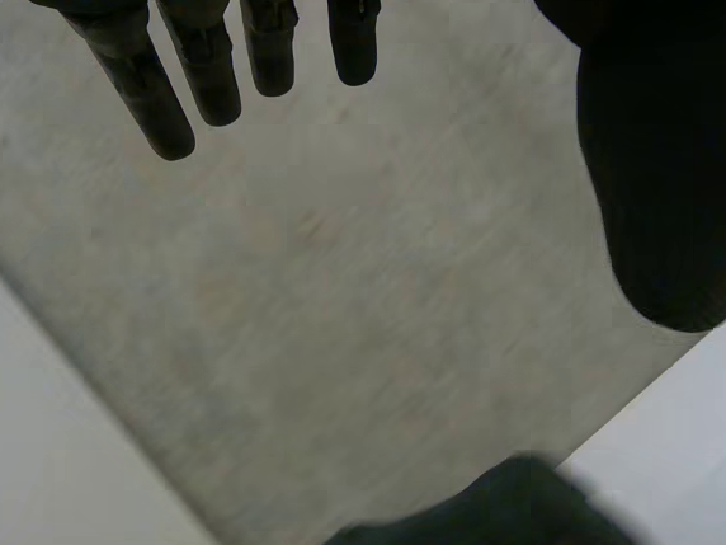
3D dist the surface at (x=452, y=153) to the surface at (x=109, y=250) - 42.1cm.
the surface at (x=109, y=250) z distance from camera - 58.1cm.
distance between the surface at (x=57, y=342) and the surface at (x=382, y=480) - 41.1cm.
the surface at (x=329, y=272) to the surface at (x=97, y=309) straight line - 27.3cm.
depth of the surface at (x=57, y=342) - 57.5cm.
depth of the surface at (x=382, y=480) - 59.0cm.
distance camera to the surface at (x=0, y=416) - 49.3cm.
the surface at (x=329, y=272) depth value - 59.2cm.
